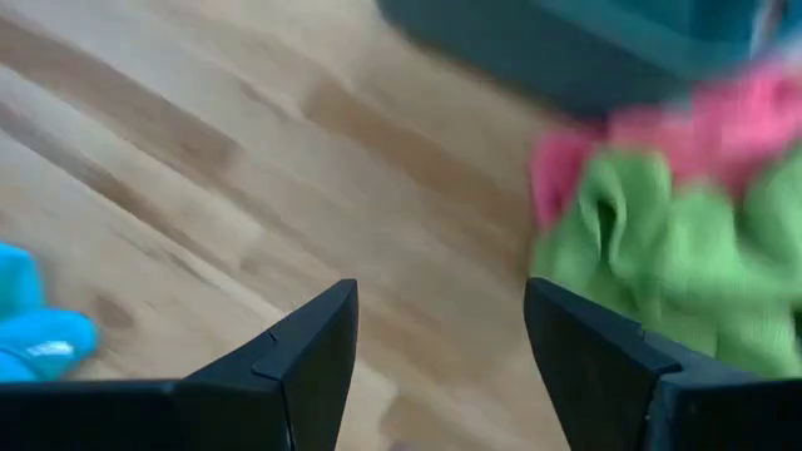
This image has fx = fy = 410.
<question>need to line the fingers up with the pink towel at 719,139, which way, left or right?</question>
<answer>Right, that's it.</answer>
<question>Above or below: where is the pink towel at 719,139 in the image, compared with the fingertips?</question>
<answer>In the image, the pink towel at 719,139 is above the fingertips.</answer>
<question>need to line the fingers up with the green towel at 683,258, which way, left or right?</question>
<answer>Right, that's it.</answer>
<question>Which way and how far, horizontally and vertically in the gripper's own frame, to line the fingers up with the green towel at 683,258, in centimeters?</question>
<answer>You'd move 14.7 centimeters right and 4.3 centimeters down.</answer>
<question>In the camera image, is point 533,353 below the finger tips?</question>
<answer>Yes.</answer>
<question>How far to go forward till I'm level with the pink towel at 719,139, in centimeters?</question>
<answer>Something like 16.2 centimeters.</answer>
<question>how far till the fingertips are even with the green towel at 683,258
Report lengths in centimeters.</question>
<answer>Estimated 11.5 centimeters.</answer>
